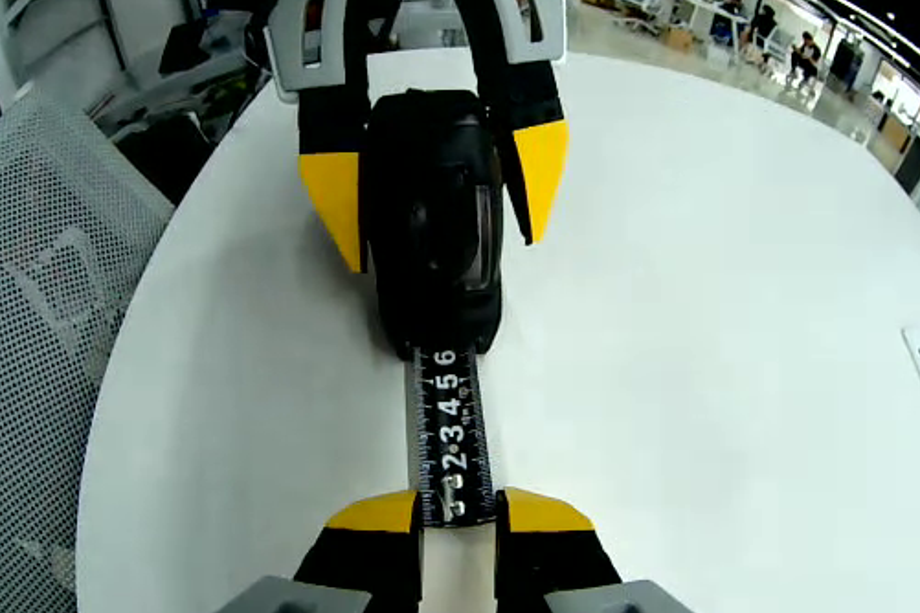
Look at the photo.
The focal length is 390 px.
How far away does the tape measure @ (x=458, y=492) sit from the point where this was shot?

4.5 inches

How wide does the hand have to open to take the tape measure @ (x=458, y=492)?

0.9 inches

